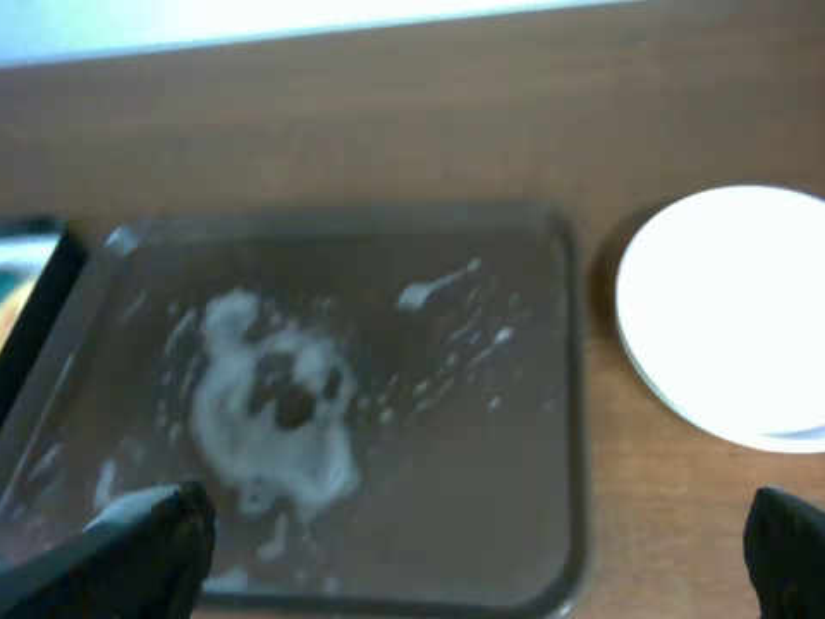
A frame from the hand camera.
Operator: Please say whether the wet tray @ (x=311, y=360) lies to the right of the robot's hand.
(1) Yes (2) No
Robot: (2) No
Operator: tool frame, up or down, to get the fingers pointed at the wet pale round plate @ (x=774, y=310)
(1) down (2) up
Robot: (1) down
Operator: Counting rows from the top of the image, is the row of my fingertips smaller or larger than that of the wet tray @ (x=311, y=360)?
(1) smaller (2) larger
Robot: (2) larger
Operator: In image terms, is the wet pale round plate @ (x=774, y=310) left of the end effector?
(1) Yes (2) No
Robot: (2) No
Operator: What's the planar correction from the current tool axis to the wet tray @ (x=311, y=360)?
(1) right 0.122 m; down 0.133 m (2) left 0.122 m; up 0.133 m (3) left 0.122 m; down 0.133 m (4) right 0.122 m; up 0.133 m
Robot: (3) left 0.122 m; down 0.133 m
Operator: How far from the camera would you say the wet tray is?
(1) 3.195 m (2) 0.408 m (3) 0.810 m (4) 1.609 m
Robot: (2) 0.408 m
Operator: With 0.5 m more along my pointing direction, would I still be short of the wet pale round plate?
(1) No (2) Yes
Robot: (1) No
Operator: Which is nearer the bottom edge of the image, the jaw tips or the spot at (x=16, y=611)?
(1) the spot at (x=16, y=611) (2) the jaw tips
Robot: (1) the spot at (x=16, y=611)
